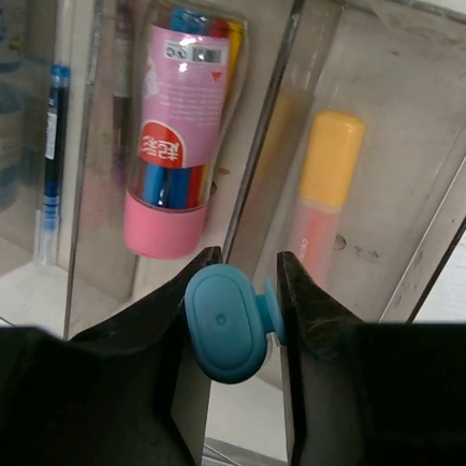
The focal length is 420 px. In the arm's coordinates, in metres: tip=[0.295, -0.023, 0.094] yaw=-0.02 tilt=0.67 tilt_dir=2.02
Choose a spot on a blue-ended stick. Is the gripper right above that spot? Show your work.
Blue-ended stick: at (224, 326)
Spot straight below the gripper: (299, 209)
Error right in the picture ≈ 0.017 m (as if seen from straight overhead; perspective puts the point's pixel left of the landing spot)
Error up in the picture ≈ 0.009 m (as if seen from straight overhead; perspective puts the point's pixel below the landing spot)
Picture right, in the arm's axes = (cos(yaw), sin(yaw)) = (cos(-0.02), sin(-0.02)) = (1.000, -0.020)
Picture up, in the arm's axes = (-sin(yaw), cos(yaw)) = (0.020, 1.000)
Move = error right × picture right + error up × picture up = 0.017 × (1.000, -0.020) + 0.009 × (0.020, 1.000) = (0.017, 0.009) m
New position = tip + move = (0.295, -0.023) + (0.017, 0.009) = (0.312, -0.014) m
Length of the move = √(0.017² + 0.009²) = 0.019 m
Lined up (within 0.02 m)? 0.019 < 0.02, so yes
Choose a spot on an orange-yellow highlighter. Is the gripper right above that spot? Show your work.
Orange-yellow highlighter: at (325, 198)
Spot straight below the gripper: (299, 209)
Error right in the picture ≈ 0.013 m
Error up in the picture ≈ 0.008 m
Picture right, in the arm's axes = (cos(yaw), sin(yaw)) = (cos(-0.02), sin(-0.02)) = (1.000, -0.020)
Picture up, in the arm's axes = (-sin(yaw), cos(yaw)) = (0.020, 1.000)
Move = error right × picture right + error up × picture up = 0.013 × (1.000, -0.020) + 0.008 × (0.020, 1.000) = (0.013, 0.008) m
New position = tip + move = (0.295, -0.023) + (0.013, 0.008) = (0.308, -0.015) m
Length of the move = √(0.013² + 0.008²) = 0.015 m
Lined up (within 0.02 m)? 0.015 < 0.02, so yes
